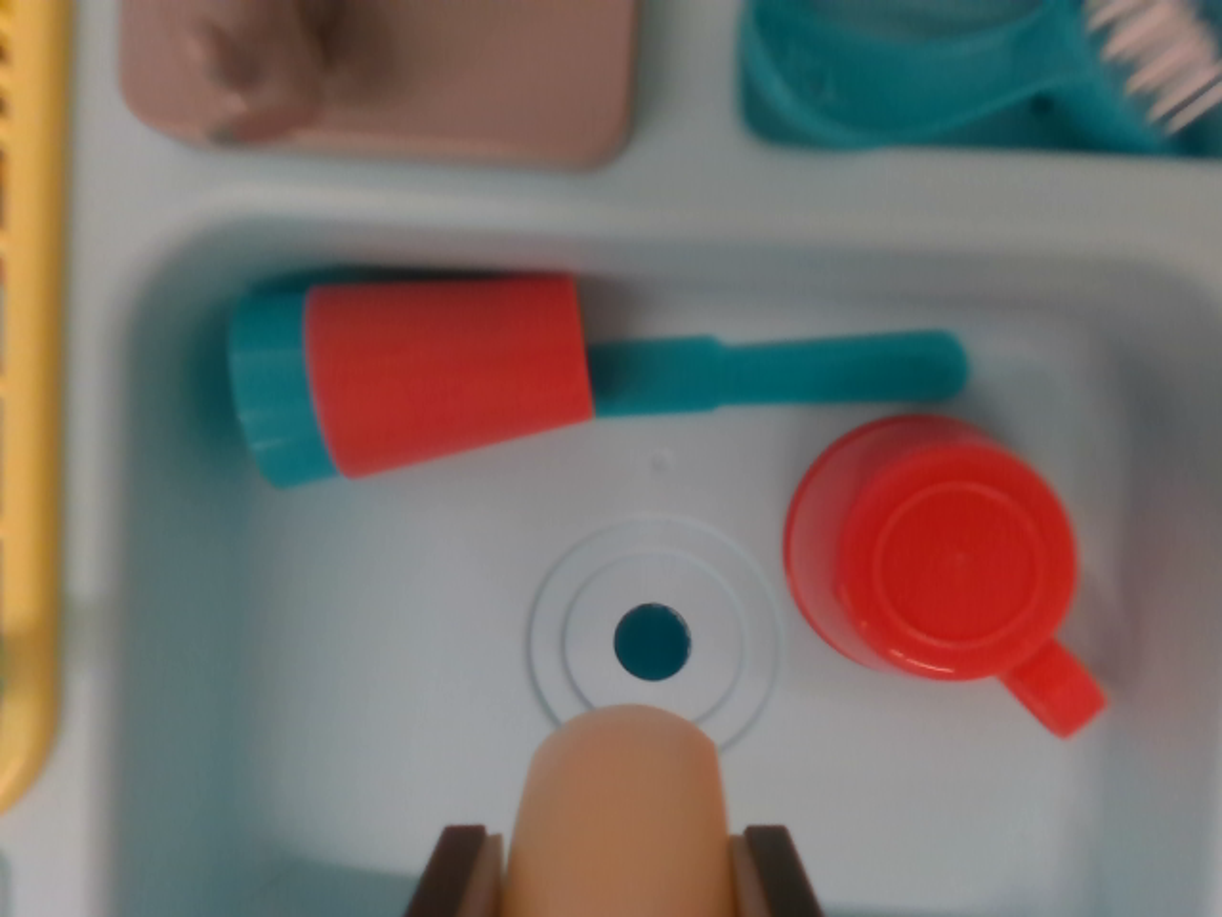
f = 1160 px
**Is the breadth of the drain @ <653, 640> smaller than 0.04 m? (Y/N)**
Y

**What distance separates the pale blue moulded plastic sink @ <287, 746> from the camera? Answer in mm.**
272

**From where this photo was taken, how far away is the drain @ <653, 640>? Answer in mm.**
272

